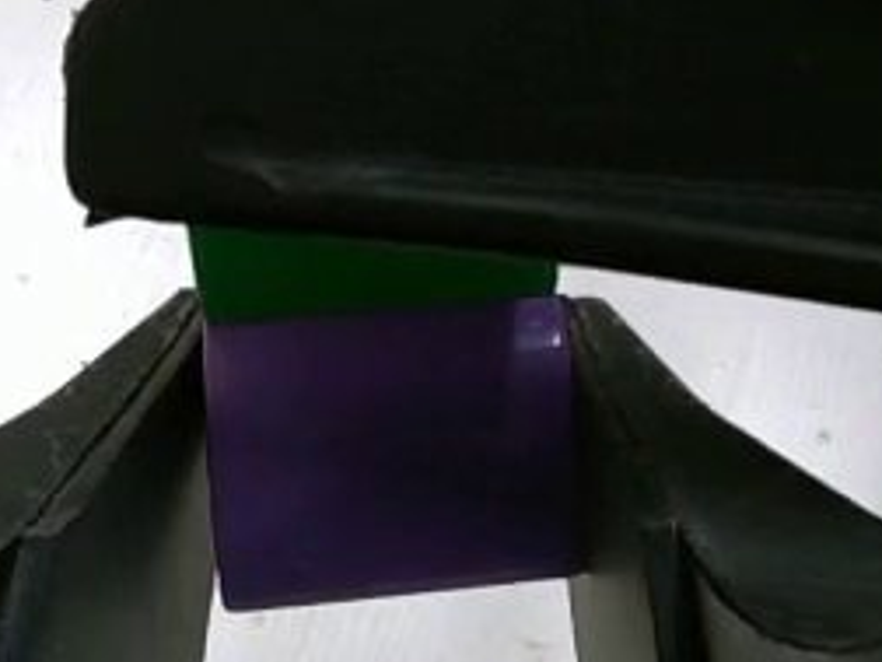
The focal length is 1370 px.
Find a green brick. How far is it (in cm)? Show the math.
Position in the image: (257, 278)
Edges: (197, 276), (554, 276)
Size in the image = 554 - 197 = 357 px
True size: about 3.1 cm
Depth = focal length * true size / size in the image = 1370 * 3.1 / 357 = 11.9 cm
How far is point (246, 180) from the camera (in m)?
0.078
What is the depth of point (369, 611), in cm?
42.3
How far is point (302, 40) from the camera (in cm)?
7.7
